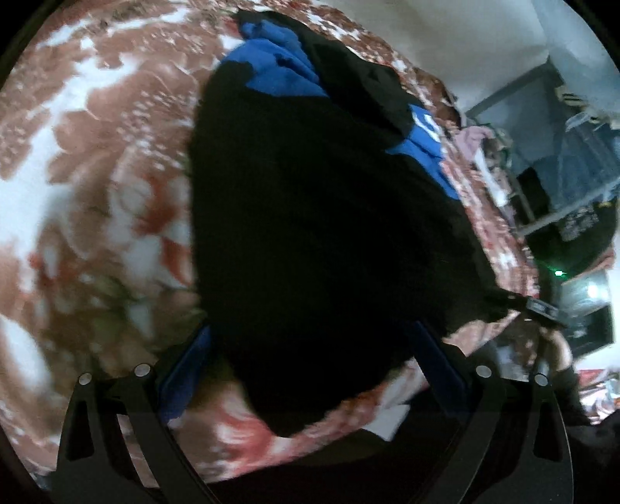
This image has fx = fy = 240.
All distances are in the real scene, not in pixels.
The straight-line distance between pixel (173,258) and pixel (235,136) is 0.093 metres.
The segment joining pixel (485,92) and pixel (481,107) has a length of 0.122 metres.
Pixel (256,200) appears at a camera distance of 0.134 metres.
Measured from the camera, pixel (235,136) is 0.141 metres away.
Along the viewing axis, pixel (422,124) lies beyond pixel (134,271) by 0.334 metres.
